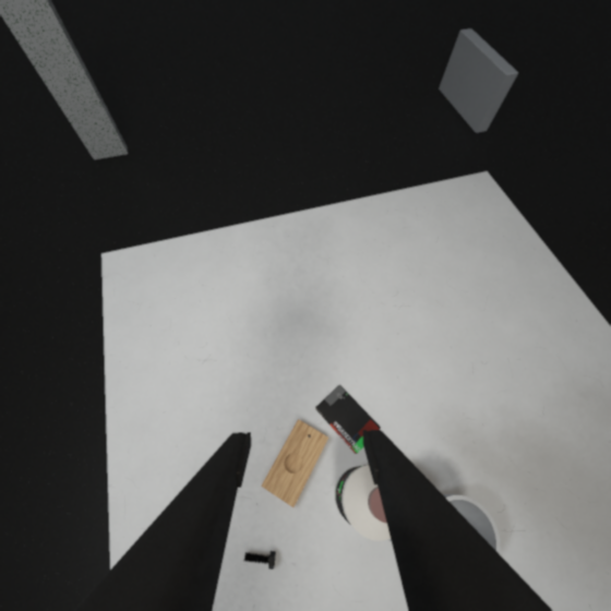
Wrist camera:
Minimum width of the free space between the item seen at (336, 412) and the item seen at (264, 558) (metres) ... 0.152 m
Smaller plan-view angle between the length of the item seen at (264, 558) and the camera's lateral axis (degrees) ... 6 deg
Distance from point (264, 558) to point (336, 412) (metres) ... 0.195 m
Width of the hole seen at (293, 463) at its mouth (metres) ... 0.025 m
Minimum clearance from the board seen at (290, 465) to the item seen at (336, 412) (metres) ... 0.014 m
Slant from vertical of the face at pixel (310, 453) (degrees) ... 90 deg
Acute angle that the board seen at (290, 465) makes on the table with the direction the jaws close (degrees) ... 59 deg
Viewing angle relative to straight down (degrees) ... 27 deg
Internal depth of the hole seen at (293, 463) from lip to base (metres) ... 0.007 m
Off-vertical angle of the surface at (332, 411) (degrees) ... 90 deg
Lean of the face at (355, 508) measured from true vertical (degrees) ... 38 deg
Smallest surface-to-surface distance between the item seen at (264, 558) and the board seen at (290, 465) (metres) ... 0.050 m
